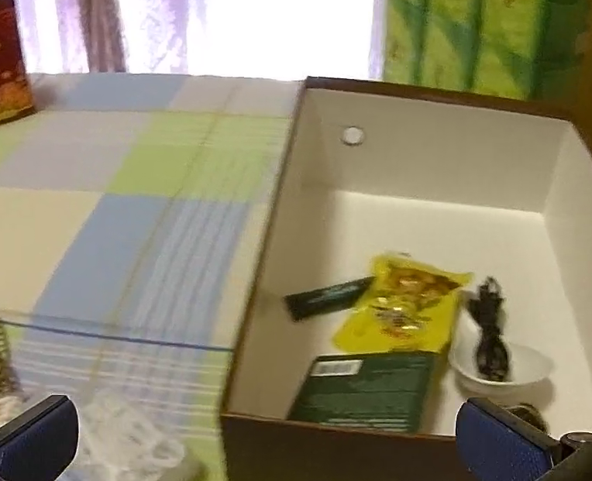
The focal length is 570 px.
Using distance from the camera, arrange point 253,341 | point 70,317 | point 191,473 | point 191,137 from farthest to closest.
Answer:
point 191,137 > point 70,317 > point 191,473 > point 253,341

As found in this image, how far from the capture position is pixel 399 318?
15.76 inches

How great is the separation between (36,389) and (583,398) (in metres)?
0.38

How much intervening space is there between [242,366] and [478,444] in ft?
0.52

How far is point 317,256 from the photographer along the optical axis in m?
0.47

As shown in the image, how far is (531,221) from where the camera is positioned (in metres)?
0.53

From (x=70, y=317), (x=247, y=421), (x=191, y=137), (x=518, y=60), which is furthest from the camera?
(x=191, y=137)

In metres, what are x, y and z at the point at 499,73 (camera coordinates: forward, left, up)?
(0.556, -0.210, 0.172)

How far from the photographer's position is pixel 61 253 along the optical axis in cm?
46.8

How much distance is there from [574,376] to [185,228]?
1.123 feet

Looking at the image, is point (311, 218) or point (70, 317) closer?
point (70, 317)

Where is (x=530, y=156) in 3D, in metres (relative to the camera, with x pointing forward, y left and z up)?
(0.496, -0.214, 0.078)

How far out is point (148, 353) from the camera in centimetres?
39.3

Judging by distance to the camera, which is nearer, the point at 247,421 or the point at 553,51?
the point at 247,421

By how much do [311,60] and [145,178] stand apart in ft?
3.68

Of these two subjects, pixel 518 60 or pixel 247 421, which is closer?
pixel 247 421

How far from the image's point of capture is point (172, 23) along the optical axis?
1.56m

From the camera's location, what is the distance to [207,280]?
0.45m

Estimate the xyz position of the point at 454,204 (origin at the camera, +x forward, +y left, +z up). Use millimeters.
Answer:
(539, -151, 34)

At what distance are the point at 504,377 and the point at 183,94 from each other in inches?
20.72

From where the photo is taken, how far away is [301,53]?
5.123 feet

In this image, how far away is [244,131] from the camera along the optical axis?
0.64 m

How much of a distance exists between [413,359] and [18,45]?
0.56 metres
